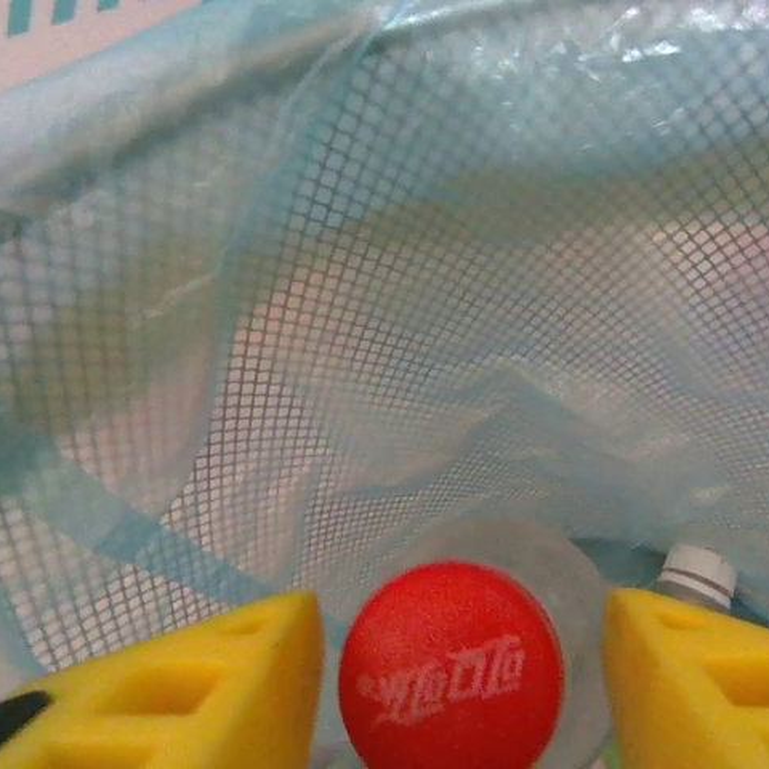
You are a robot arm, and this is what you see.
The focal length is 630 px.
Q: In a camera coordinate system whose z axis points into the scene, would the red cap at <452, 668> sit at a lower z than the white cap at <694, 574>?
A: yes
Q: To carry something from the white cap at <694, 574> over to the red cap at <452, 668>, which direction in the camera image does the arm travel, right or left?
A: left
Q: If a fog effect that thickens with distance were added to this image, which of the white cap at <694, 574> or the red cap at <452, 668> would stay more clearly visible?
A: the red cap
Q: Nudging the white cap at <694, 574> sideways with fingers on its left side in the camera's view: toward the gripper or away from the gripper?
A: away from the gripper
